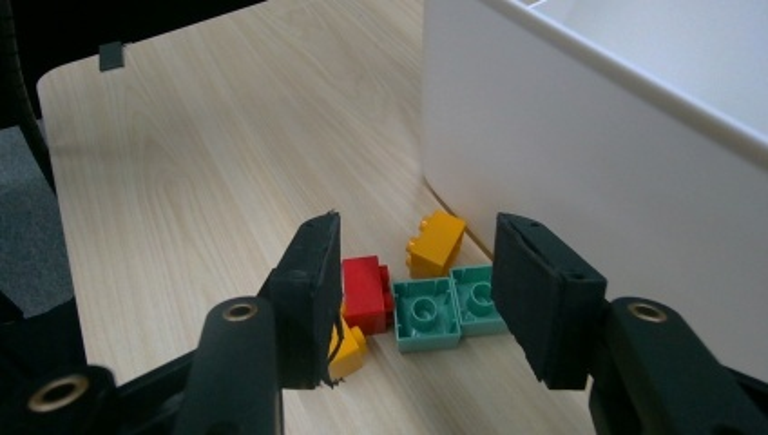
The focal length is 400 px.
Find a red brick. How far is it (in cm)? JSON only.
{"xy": [366, 290], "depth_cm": 19.6}
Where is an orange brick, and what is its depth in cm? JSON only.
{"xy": [437, 241], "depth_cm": 21.0}
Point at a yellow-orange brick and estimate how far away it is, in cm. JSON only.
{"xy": [352, 348], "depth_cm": 18.0}
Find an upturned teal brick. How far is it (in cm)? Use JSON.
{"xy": [444, 314], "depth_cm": 20.9}
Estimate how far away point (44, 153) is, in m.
0.306
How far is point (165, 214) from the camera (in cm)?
26.7
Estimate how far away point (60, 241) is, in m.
1.040
